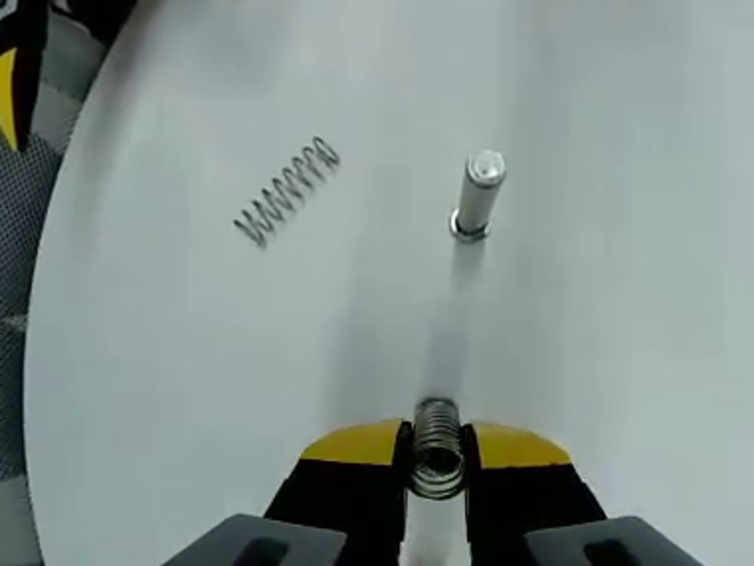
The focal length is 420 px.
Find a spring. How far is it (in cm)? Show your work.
Pixel: (317, 163)
Edge pixels: (247, 234), (329, 145)
Size in the image = √((329 - 247)² + (234 - 145)²) = 121 px
Real size ≈ 5.4 cm
Distance from the camera = focal length × real size / size in the image = 420 × 5.4 / 121 = 18.7 cm
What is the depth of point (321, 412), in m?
0.155
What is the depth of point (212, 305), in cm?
16.6
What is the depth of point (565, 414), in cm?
15.4
